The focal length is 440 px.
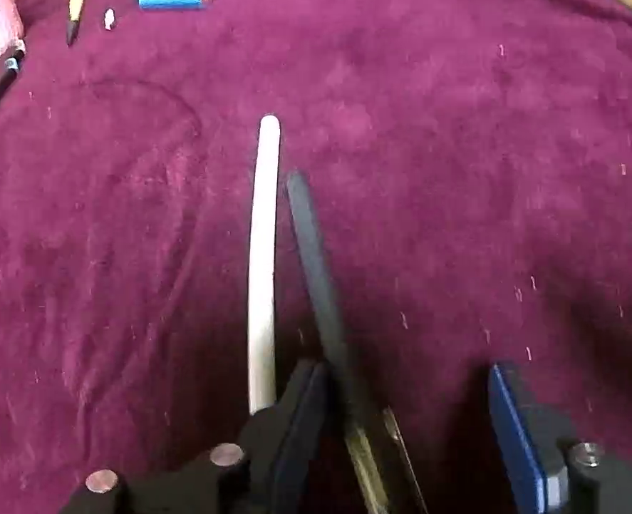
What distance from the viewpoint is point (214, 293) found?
5.82 inches

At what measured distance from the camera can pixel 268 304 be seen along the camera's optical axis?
138 millimetres

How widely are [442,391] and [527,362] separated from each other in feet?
0.094

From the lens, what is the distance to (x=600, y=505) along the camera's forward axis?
5.2cm

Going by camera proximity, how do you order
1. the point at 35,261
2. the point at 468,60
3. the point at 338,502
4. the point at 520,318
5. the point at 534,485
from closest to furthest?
the point at 534,485 < the point at 338,502 < the point at 520,318 < the point at 35,261 < the point at 468,60

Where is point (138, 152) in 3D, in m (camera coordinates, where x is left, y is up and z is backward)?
(0.087, 0.049, -0.194)

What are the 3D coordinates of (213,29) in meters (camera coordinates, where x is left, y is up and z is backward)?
(0.073, 0.144, -0.252)

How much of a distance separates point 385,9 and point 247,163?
15.1cm

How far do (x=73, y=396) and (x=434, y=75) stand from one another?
0.213 meters

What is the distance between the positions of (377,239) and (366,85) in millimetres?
91

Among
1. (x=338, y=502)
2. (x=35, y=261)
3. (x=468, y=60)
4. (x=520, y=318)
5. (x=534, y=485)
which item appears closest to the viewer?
(x=534, y=485)

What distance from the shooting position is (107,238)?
0.168m

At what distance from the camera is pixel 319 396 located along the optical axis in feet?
0.353

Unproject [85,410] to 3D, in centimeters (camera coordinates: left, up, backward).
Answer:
(8.2, -5.1, -13.0)

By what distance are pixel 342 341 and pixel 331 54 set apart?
0.529 feet

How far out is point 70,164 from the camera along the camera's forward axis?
7.79 inches

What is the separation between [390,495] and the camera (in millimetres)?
105

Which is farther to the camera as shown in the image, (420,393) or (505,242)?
(505,242)

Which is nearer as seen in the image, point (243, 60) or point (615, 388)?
point (615, 388)

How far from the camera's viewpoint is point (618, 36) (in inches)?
8.43

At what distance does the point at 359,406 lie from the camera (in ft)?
0.390

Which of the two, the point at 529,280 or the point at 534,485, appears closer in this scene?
the point at 534,485

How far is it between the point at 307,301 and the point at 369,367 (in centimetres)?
3.0
